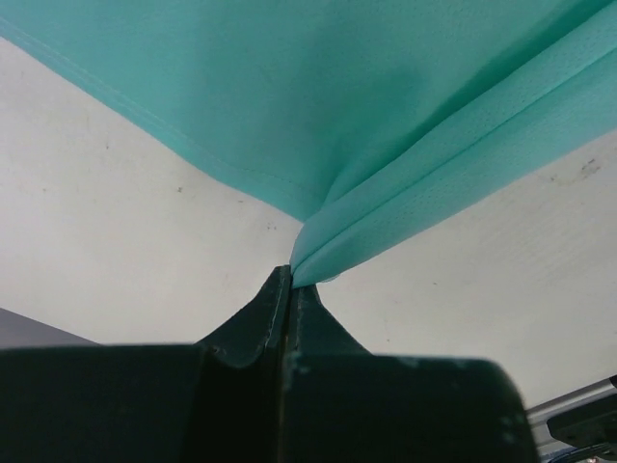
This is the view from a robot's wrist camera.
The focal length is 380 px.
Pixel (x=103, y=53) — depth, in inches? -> 5.5 in
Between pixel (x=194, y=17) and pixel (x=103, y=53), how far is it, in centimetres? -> 4.0 cm
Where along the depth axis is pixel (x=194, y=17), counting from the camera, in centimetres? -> 12.8 cm
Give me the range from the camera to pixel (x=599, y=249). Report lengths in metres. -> 0.169 m
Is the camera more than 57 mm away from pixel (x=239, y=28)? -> yep
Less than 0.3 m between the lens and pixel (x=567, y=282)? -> yep
